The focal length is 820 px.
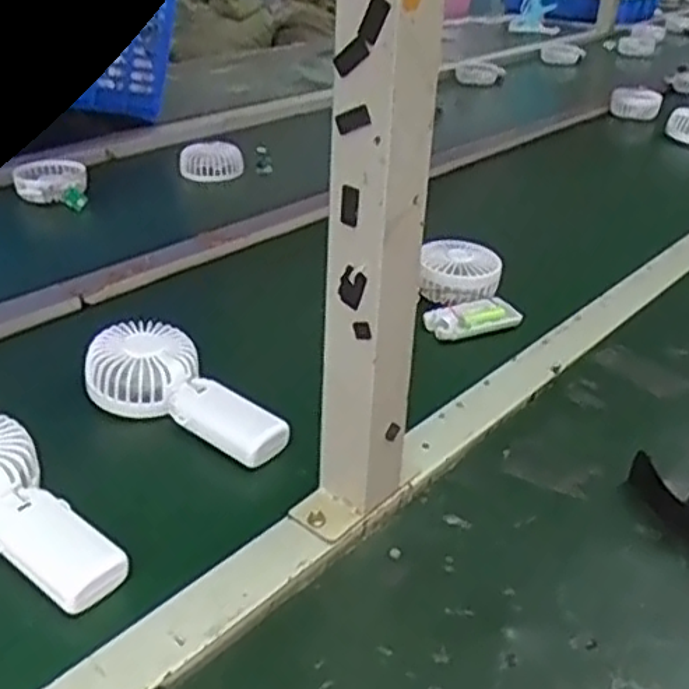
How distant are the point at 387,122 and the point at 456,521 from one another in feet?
0.897

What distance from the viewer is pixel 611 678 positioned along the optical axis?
449mm

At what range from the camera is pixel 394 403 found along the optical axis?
0.517m

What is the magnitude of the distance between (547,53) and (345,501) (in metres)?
1.643

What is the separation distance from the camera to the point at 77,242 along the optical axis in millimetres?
1101

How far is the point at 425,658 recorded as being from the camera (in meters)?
0.460

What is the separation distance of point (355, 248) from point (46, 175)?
0.710 metres

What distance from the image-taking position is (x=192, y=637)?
458 millimetres

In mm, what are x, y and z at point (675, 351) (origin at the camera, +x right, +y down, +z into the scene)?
(302, 6, 749)

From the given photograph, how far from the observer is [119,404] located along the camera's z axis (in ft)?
2.095

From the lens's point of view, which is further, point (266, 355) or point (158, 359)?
point (266, 355)

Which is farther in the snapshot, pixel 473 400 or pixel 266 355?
pixel 266 355

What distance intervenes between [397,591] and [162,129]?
3.348 ft

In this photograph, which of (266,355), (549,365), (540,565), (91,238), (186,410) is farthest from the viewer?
(91,238)

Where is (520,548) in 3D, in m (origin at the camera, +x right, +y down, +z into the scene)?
(0.113, 0.131, 0.531)

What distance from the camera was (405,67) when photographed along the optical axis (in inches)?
16.06

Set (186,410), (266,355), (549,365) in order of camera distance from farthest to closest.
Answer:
(266,355), (549,365), (186,410)

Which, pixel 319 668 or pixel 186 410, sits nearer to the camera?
pixel 319 668

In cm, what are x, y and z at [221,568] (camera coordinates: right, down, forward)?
(-7.3, 13.3, 49.1)

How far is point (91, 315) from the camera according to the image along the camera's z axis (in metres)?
0.797

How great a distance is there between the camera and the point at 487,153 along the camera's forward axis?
1868 mm

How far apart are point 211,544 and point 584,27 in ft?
7.204

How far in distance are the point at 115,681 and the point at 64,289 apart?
0.450 meters
